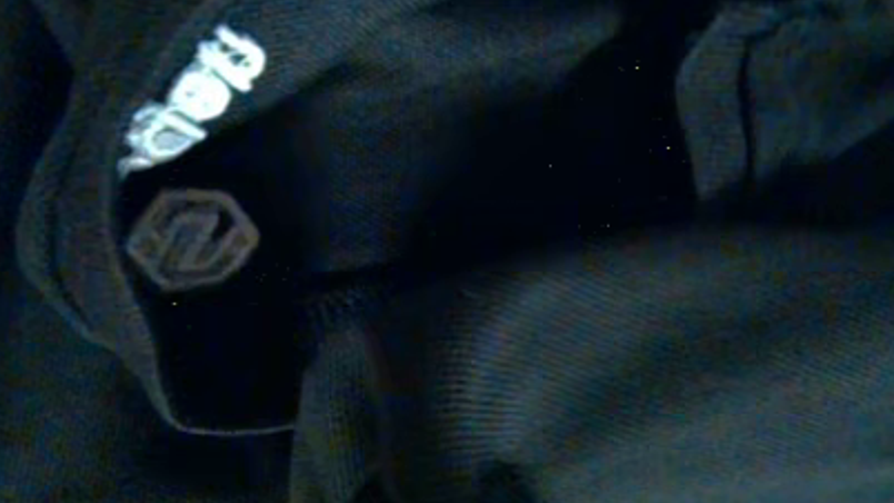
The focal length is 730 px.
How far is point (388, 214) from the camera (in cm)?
11.9
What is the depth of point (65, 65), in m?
0.097
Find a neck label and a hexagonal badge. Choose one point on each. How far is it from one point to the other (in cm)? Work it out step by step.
Neck label: at (190, 99), depth ≈ 9.2 cm
Hexagonal badge: at (196, 239), depth ≈ 11.0 cm
Difference in the image plane ≈ 1.9 cm
Depth difference = 11.0 - 9.2 = 1.8 cm
Distance = sqrt(difference in the image plane^2 + depth difference^2) = sqrt(1.9^2 + 1.8^2) = 2.6 cm
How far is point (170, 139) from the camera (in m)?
0.095
